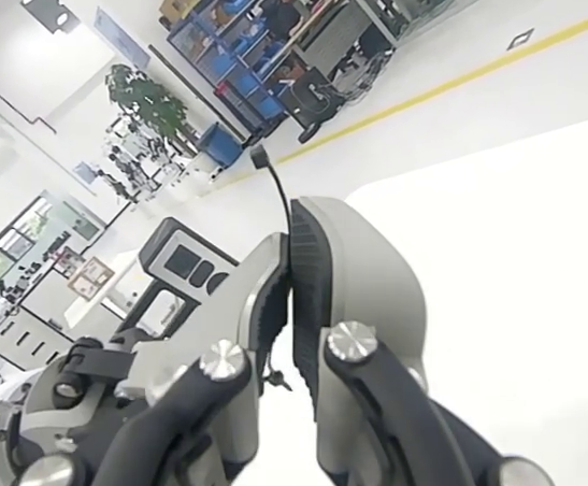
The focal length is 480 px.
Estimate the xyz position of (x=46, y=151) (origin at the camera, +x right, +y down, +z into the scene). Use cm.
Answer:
(-337.8, -126.8, 643.6)

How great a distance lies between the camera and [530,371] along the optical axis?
1.200ft

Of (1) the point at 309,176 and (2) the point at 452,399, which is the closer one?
(2) the point at 452,399

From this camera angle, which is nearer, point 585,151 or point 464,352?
point 464,352

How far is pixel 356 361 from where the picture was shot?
0.279ft

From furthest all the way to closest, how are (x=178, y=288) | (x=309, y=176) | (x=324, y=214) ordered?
(x=309, y=176) > (x=178, y=288) > (x=324, y=214)

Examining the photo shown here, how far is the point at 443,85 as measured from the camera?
280.9 cm

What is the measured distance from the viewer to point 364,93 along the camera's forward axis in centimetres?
390.5

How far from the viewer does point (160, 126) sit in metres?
5.45

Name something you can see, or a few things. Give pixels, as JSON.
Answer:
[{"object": "thin black zip tie", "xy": [273, 180]}]

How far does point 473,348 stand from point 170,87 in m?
5.10

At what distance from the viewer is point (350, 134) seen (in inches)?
136.38

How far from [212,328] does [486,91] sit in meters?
2.59

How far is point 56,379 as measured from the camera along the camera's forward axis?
0.20 metres

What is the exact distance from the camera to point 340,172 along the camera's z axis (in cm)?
309.8

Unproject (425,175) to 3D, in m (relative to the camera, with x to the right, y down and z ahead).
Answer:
(0.192, -0.101, 0.704)

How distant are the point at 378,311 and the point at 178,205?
5813 millimetres

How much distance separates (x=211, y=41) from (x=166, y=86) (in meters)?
0.82
